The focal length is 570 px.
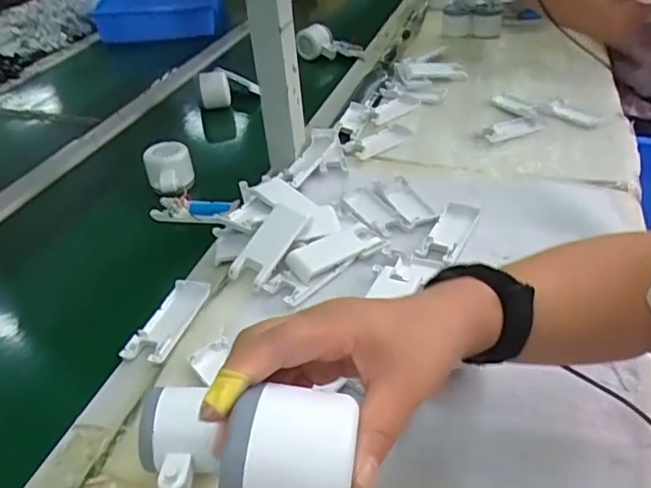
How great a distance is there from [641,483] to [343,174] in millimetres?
454

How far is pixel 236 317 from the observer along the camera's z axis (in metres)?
0.537

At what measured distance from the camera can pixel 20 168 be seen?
0.902 meters

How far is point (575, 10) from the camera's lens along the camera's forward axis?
817mm

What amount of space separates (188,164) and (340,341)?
1.644 ft

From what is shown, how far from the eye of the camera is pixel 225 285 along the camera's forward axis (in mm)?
571

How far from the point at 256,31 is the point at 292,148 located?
0.148m

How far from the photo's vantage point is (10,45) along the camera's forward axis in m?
1.139

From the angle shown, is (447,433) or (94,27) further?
(94,27)

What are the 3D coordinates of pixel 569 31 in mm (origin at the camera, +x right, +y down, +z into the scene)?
(370, -323, 867)

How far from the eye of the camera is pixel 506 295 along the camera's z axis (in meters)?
0.325

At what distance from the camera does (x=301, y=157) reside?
0.724m

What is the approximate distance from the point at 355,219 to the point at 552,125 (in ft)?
1.119

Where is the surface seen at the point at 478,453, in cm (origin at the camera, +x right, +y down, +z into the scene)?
(11.2, 15.3, 41.7)

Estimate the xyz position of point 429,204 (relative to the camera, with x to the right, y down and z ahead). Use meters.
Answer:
(0.119, -0.045, 0.653)

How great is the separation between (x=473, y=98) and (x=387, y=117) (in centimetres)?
13.8

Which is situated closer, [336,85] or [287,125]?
[287,125]

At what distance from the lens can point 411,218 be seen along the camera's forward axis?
633 mm

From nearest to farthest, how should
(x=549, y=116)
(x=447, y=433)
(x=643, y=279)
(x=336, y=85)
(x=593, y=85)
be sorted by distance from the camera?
1. (x=643, y=279)
2. (x=447, y=433)
3. (x=549, y=116)
4. (x=593, y=85)
5. (x=336, y=85)

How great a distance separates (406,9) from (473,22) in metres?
0.333

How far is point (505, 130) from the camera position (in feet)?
2.560

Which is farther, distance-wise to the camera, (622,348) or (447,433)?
(447,433)

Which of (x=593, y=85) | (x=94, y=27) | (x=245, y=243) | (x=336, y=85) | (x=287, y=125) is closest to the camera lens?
(x=245, y=243)
